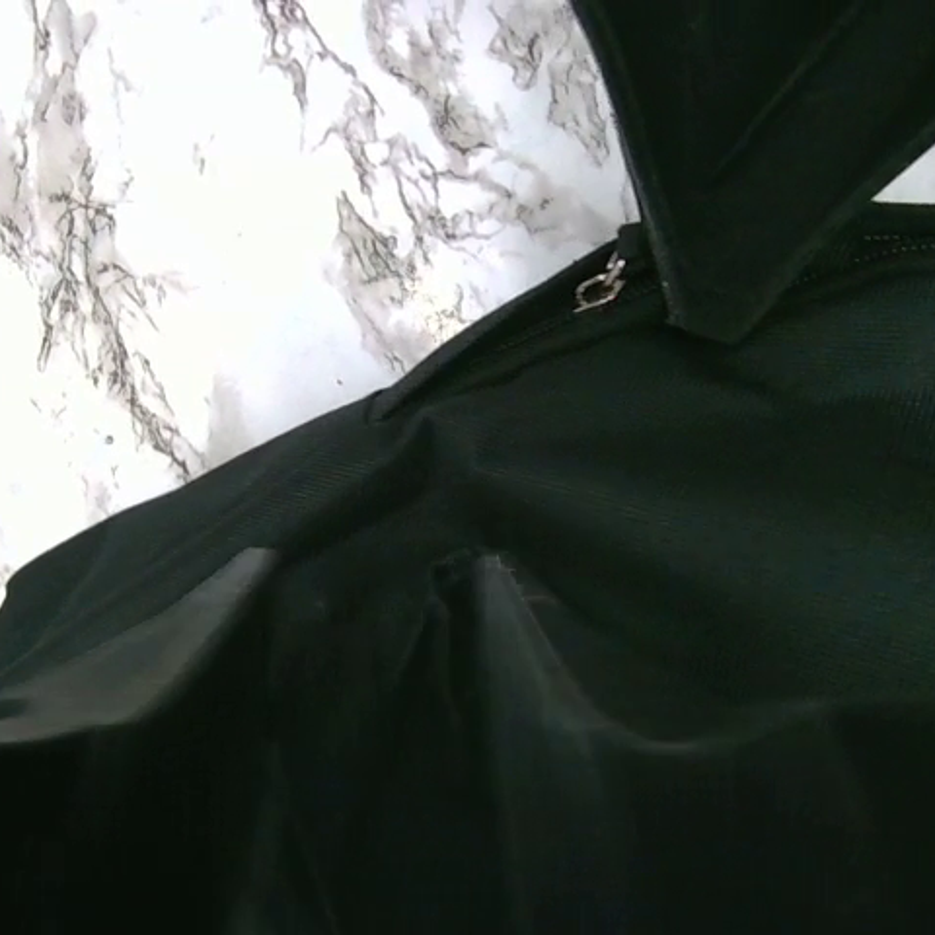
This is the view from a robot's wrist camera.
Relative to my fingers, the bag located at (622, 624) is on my right.
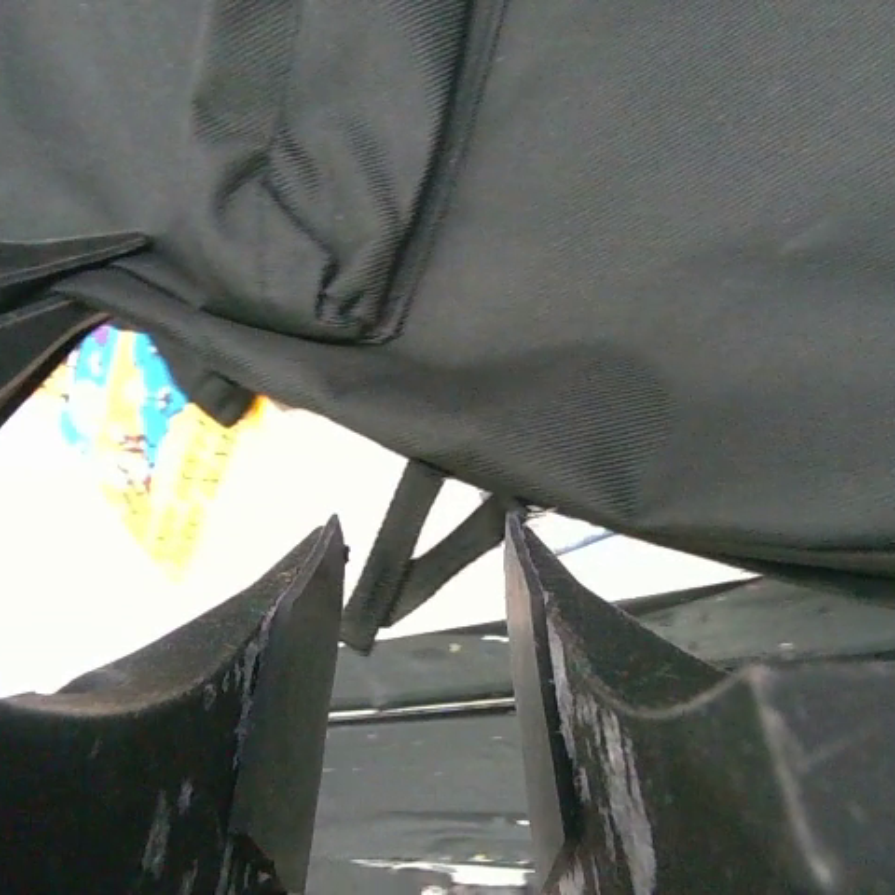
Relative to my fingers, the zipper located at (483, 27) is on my right.
